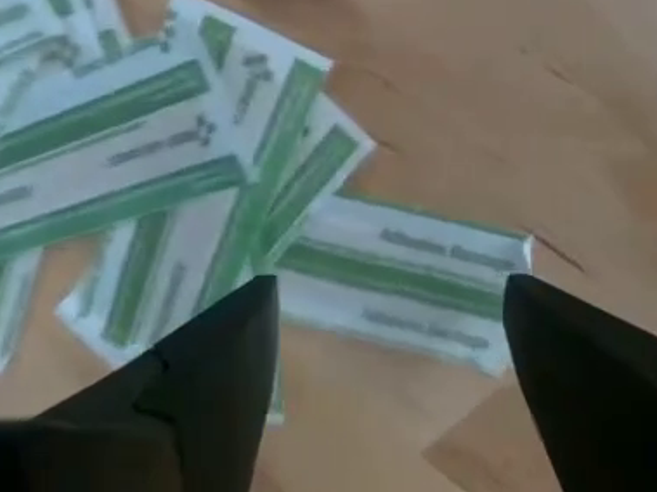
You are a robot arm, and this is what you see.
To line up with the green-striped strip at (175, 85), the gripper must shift left.
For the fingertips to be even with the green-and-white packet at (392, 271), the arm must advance 0.016 m.
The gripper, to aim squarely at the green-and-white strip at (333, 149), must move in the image up.
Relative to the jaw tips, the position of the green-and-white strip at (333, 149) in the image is higher.
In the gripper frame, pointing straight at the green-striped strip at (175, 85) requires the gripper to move up.
